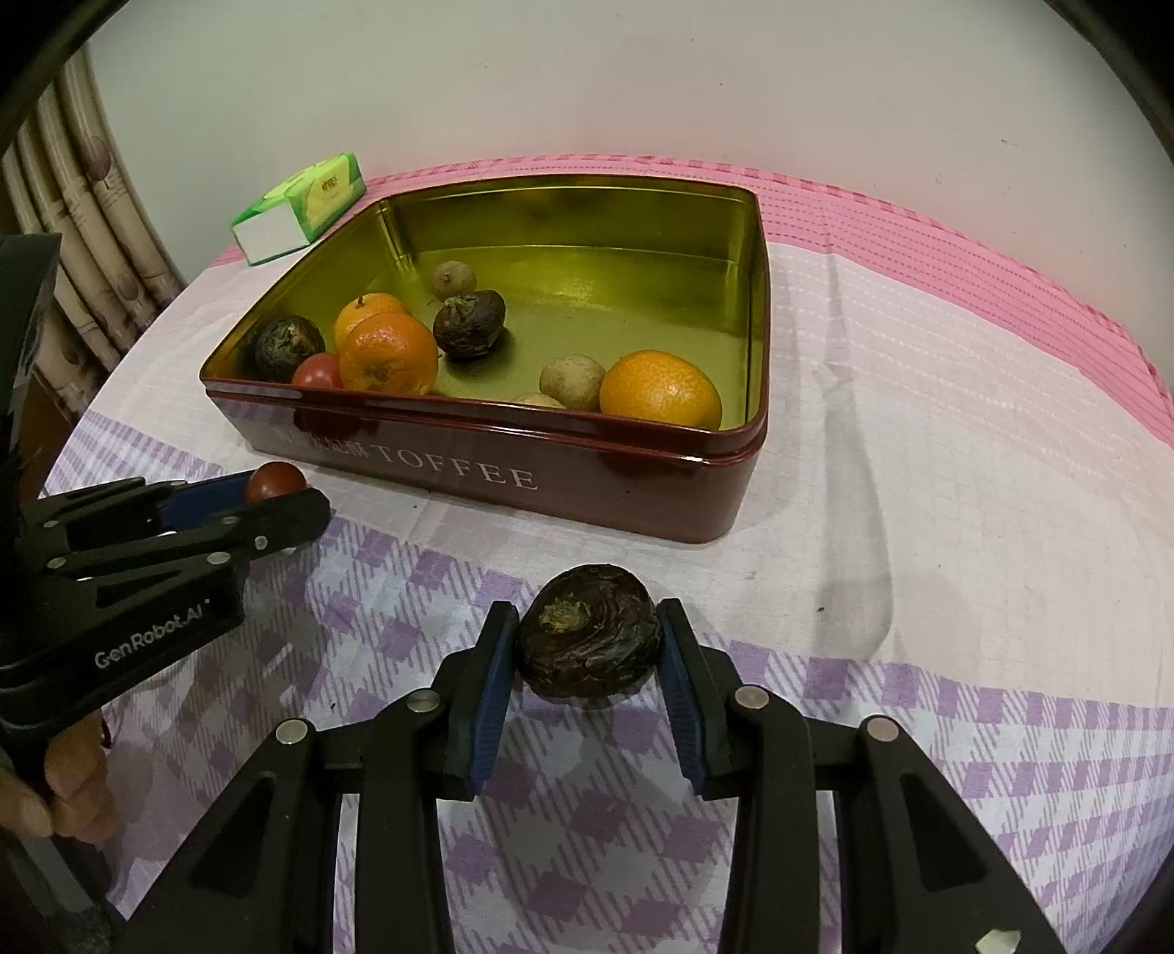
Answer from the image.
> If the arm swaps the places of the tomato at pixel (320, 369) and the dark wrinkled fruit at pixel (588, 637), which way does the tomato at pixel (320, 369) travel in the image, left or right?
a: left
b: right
b: right
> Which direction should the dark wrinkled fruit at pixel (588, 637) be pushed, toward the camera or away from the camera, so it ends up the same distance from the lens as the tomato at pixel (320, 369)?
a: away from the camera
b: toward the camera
a: away from the camera
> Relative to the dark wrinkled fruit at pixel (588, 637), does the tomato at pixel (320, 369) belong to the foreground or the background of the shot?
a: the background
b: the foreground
a: the background
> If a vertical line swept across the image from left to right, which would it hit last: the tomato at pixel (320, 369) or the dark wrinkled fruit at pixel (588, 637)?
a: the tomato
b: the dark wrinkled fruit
b: the dark wrinkled fruit
